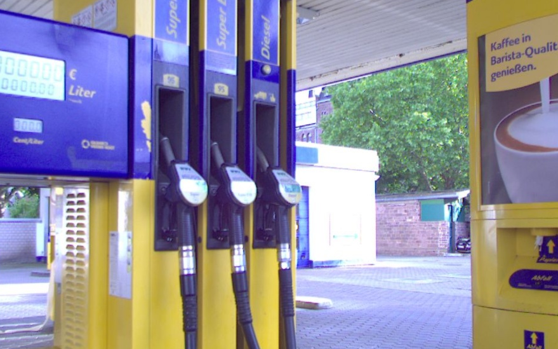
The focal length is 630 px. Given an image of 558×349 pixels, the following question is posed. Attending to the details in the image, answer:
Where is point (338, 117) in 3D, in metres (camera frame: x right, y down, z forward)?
(3.94, -3.62, 42.20)

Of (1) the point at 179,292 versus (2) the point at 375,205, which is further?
(2) the point at 375,205

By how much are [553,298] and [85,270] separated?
10.7 meters

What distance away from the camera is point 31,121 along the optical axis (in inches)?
49.3

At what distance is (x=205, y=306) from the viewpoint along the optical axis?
10.1 meters

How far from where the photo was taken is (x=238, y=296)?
33.9ft

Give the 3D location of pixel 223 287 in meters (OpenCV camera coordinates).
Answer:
(-0.94, 1.82, 10.44)

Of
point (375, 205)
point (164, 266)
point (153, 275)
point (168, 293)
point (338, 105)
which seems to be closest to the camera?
point (168, 293)

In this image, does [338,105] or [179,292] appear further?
[338,105]

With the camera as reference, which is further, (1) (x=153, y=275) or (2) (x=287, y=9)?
(1) (x=153, y=275)

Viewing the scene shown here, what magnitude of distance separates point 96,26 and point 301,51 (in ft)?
2.27

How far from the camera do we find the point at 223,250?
1048 centimetres

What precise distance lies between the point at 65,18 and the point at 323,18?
2.56 ft

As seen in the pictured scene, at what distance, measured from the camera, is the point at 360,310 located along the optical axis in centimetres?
1072

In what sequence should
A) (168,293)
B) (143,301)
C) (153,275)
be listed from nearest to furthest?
(143,301) < (168,293) < (153,275)

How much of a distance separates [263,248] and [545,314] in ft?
16.3

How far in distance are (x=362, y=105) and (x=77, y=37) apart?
39.5m

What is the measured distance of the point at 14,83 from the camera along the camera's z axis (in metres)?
1.50

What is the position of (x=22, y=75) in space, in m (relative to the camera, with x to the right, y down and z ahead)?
(-0.62, -0.23, 1.52)

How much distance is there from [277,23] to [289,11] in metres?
0.24

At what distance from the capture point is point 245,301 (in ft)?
34.3

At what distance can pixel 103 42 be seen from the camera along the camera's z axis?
160cm

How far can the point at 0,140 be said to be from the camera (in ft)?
4.57
